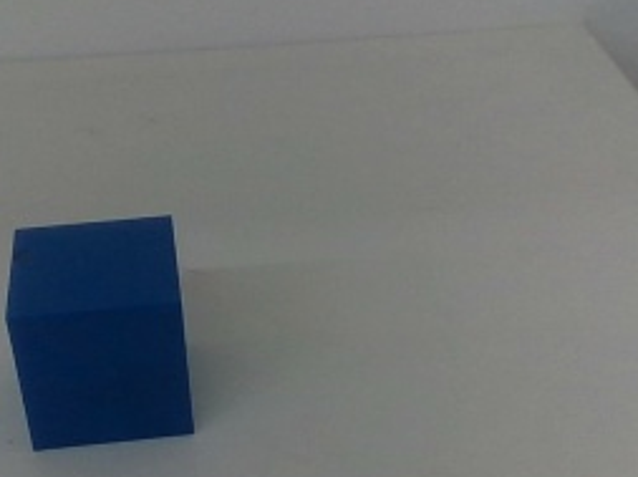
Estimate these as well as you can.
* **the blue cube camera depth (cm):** 32.9
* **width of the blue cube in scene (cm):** 5.0
